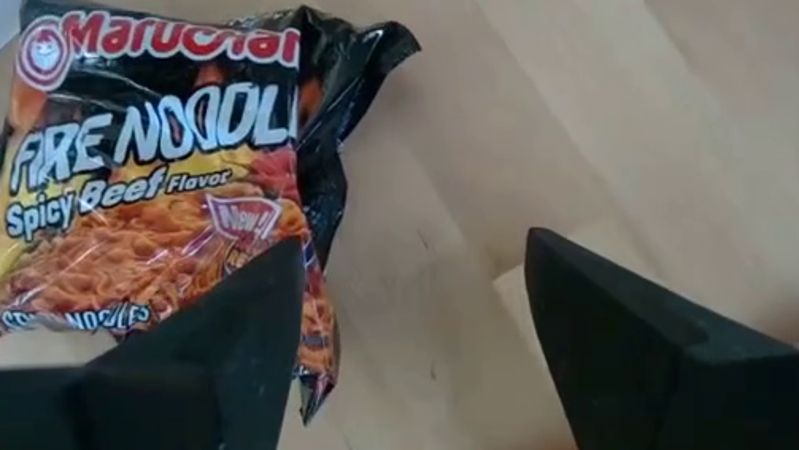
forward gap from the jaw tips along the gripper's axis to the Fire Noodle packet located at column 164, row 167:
1.6 in
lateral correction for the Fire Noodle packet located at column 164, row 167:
left
